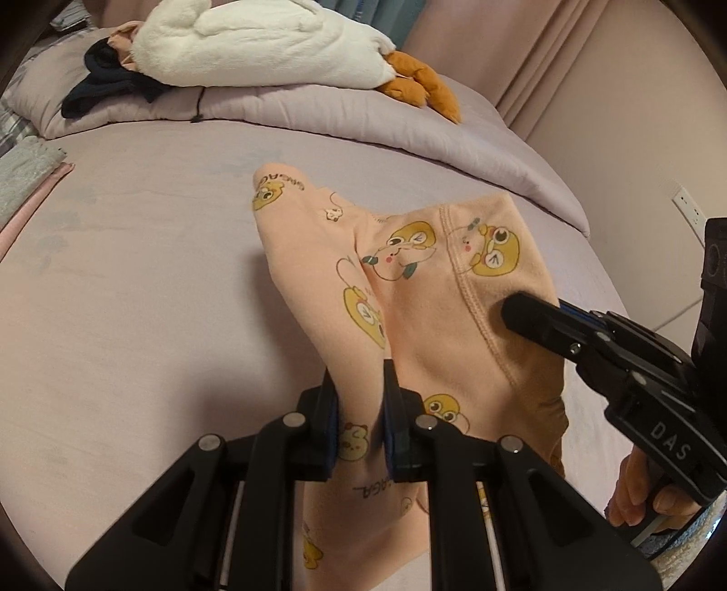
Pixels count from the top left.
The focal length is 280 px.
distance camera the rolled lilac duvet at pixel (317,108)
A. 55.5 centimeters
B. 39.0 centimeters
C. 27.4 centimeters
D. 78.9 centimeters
B.
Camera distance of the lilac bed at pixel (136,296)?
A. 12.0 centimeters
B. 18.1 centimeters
B.
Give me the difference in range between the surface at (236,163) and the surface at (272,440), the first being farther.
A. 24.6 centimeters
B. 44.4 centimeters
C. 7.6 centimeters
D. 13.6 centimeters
A.
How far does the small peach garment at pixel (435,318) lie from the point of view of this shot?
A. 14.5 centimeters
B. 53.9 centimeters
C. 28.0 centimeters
A.
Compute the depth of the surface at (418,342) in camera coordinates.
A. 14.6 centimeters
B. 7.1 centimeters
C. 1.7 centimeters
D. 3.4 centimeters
A.
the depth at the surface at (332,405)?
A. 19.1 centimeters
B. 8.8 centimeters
B.
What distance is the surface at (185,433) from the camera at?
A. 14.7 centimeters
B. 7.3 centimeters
A.
